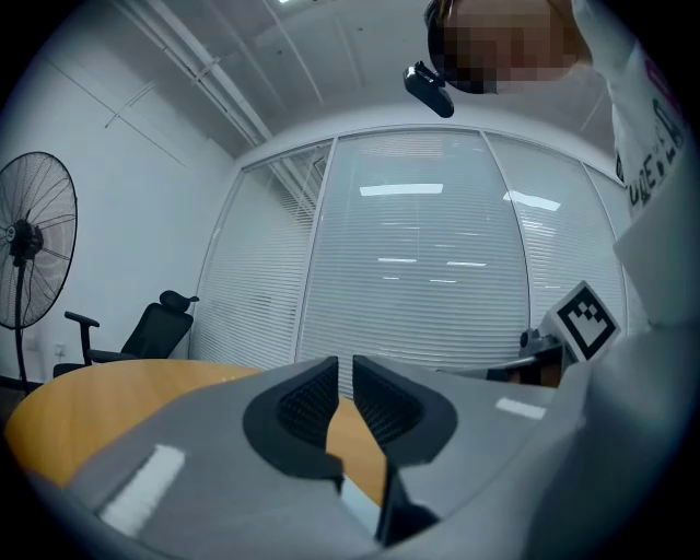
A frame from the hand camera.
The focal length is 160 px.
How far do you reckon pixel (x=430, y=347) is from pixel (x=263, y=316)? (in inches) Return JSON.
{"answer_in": 34.4}
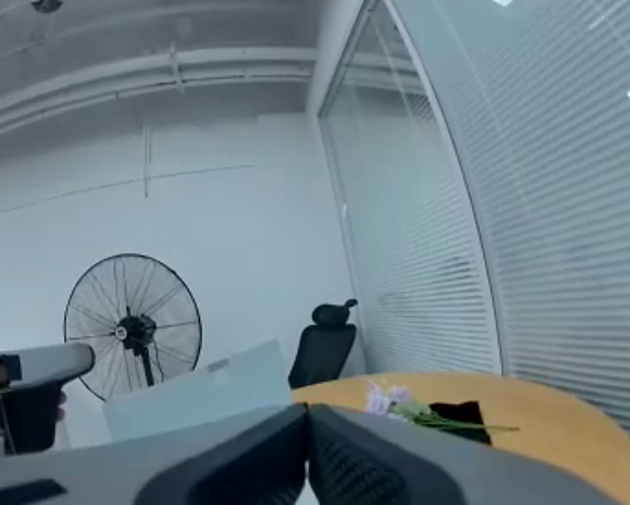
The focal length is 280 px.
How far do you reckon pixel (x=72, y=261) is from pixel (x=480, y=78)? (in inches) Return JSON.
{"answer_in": 99.6}
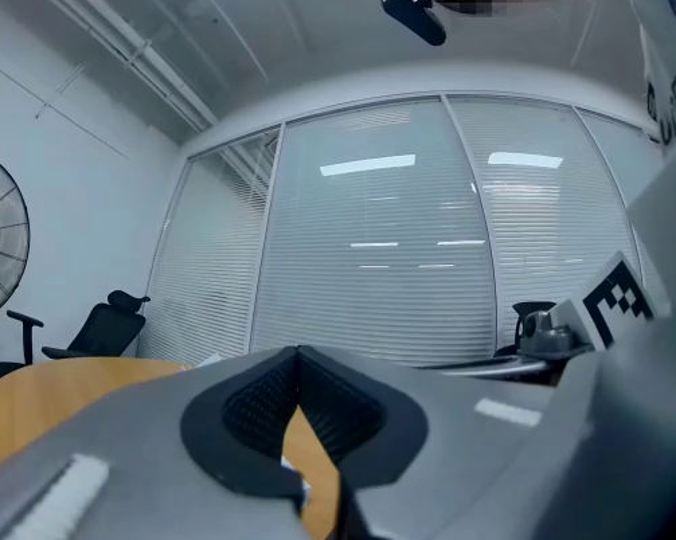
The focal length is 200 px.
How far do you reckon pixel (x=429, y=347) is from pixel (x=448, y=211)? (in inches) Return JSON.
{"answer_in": 23.4}
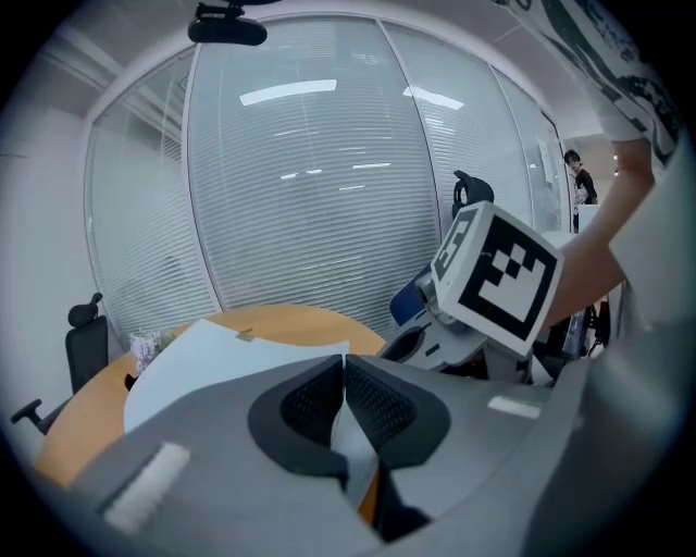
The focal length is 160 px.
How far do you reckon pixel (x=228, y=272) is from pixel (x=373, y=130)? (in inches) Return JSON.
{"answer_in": 35.0}
